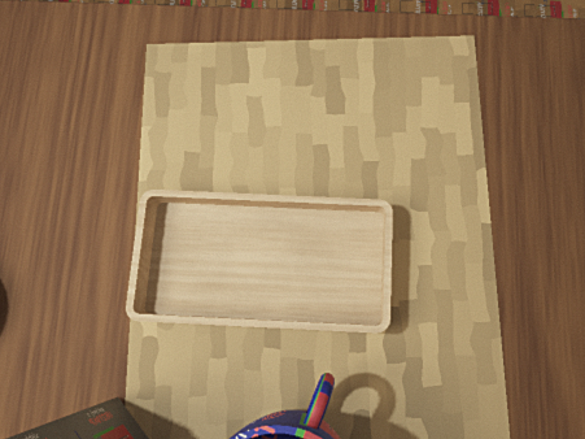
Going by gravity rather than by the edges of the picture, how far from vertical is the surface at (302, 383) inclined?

~90 deg.

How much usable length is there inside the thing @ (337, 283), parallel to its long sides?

~180 mm.

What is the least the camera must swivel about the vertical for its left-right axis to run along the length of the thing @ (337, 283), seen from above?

~4 deg.

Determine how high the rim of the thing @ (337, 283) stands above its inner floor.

~23 mm.

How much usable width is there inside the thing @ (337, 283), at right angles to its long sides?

~87 mm.

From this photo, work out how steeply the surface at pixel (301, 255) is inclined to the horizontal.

~0 deg.

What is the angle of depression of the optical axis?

~78 deg.

